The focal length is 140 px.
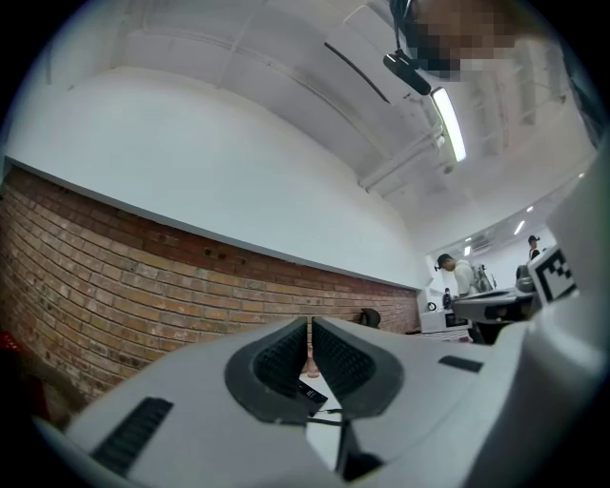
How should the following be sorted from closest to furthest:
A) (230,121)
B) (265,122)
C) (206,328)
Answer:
(206,328)
(230,121)
(265,122)

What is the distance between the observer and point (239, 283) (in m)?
0.696

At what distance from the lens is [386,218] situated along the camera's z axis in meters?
2.084

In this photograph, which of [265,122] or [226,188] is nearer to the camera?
[226,188]

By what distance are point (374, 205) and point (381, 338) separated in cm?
221.0

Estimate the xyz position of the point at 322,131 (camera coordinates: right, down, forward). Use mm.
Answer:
(206, -1473, 1559)

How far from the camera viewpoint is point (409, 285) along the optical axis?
175.7cm

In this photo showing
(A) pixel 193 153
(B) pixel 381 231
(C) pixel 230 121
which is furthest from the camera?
(B) pixel 381 231

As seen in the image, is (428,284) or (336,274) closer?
(336,274)

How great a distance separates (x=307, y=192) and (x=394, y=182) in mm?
1982

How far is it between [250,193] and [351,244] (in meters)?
0.879

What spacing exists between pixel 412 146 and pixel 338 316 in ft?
6.606

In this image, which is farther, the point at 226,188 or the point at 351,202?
the point at 351,202

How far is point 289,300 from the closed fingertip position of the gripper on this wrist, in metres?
0.778

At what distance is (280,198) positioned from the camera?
903 mm

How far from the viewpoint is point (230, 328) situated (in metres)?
0.580

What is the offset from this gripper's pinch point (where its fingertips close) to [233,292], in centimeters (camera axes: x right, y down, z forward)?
(-37.7, 18.8, 55.2)

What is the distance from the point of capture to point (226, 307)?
0.610 meters

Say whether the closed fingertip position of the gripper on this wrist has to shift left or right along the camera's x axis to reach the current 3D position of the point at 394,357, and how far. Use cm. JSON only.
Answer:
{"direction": "right", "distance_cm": 3.0}

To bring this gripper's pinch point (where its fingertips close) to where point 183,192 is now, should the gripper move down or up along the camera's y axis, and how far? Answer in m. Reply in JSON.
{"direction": "up", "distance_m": 0.307}

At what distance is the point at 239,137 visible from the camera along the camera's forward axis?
2.908ft

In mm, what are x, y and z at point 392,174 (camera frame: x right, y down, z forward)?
(1180, -966, 1689)

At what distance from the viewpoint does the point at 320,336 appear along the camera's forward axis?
9.4 centimetres

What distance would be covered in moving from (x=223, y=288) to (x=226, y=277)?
5.6 centimetres

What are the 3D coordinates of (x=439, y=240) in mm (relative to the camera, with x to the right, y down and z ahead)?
(2610, -80, 2209)

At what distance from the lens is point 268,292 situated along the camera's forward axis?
0.772 meters

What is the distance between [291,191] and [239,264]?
0.614 m
